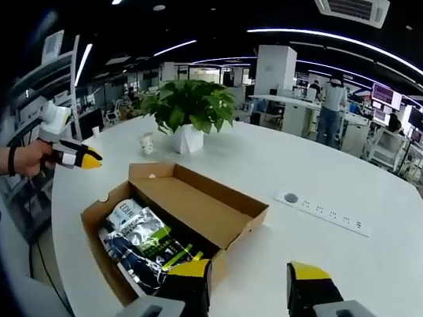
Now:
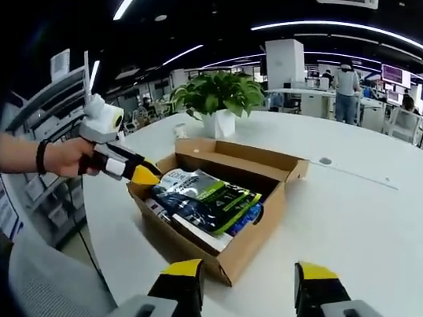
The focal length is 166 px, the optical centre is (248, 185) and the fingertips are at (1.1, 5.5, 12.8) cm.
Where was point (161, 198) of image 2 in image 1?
[108, 240]
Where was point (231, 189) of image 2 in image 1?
[173, 242]
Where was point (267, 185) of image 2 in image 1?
[209, 246]
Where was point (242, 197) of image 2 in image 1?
[183, 254]
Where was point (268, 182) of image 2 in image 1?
[210, 245]
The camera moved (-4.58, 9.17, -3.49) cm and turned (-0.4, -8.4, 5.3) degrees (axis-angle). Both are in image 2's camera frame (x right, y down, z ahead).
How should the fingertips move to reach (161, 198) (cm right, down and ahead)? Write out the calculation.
In image 1: (108, 240)
Lens distortion: too large to triangulate
Depth: about 26.7 cm
Right of the camera: about -15.6 cm
Down from the camera: about 2.4 cm
Offset = (right, down, depth) - fingertips = (-15.6, 2.4, 26.7) - (1.1, 5.5, 12.8) = (-16.7, -3.1, 13.9) cm
Is that point where the fingertips would close? no
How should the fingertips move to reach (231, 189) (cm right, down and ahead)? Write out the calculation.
In image 1: (173, 242)
Lens distortion: too large to triangulate
Depth: about 28.8 cm
Right of the camera = (x - centre x) * depth / focal length = (231 - 248) * 28.8 / 166 = -2.9 cm
Down from the camera = (y - centre y) * depth / focal length = (189 - 185) * 28.8 / 166 = 0.7 cm
Offset = (right, down, depth) - fingertips = (-2.9, 0.7, 28.8) - (1.1, 5.5, 12.8) = (-4.0, -4.8, 16.0) cm
Is that point where the fingertips would close? no
